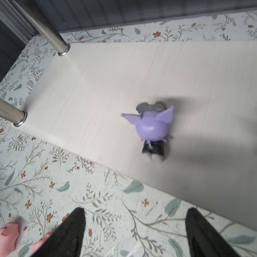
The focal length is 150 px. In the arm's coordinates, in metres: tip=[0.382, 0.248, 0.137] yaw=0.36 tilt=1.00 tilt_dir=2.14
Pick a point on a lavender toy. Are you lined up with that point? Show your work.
Lavender toy: pixel (151, 124)
Where the gripper would land if lowered straight down: (163, 216)
Gap right in the image ≈ 0.011 m (measured parallel to the ground, though from here the point appears left of the landing spot)
Gap up in the image ≈ 0.072 m
Image right, in the arm's axes = (cos(yaw), sin(yaw)) = (cos(0.36), sin(0.36)) = (0.936, 0.352)
Image up, in the arm's axes = (-sin(yaw), cos(yaw)) = (-0.352, 0.936)
Move = gap right · image right + gap up · image up = 0.011 · (0.936, 0.352) + 0.072 · (-0.352, 0.936) = (-0.015, 0.071) m
New position = tip + move = (0.382, 0.248) + (-0.015, 0.071) = (0.367, 0.319) m
Distance to move = √((-0.015)² + 0.071²) = 0.073 m
Lined up (within 0.02 m)? 0.073 ≥ 0.02, so no
